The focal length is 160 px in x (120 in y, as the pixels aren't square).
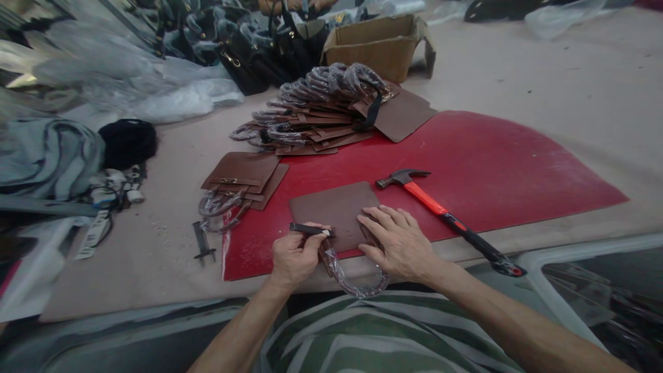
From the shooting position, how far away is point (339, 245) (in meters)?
0.306

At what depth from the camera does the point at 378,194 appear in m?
0.349

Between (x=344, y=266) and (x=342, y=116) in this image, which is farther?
(x=342, y=116)

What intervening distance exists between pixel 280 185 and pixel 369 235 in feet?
0.821

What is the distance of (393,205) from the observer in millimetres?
335

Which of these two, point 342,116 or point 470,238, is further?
point 342,116

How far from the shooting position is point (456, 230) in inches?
11.41

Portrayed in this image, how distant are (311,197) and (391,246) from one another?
20.0 centimetres

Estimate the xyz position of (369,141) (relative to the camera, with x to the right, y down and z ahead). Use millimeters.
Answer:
(119, -158, 427)

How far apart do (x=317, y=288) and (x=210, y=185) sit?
0.403 meters

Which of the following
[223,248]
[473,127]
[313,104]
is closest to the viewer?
[223,248]

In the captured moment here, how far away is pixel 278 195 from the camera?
392 millimetres

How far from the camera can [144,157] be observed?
597mm

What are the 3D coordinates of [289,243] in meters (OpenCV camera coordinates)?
(-0.052, 0.112, 0.245)

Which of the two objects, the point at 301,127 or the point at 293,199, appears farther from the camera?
the point at 301,127

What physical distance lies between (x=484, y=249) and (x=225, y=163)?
62.4 cm

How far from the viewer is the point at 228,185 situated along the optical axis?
1.357ft

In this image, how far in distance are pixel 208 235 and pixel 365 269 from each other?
0.382 metres

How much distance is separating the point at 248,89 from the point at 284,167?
545 millimetres

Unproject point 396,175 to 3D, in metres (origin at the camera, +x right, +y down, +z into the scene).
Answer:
(0.151, -0.033, 0.344)

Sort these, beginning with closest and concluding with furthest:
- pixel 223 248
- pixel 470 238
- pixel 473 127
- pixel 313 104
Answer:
pixel 470 238
pixel 223 248
pixel 473 127
pixel 313 104

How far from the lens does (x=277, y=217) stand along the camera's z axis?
1.193ft

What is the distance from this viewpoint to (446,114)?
1.426 ft
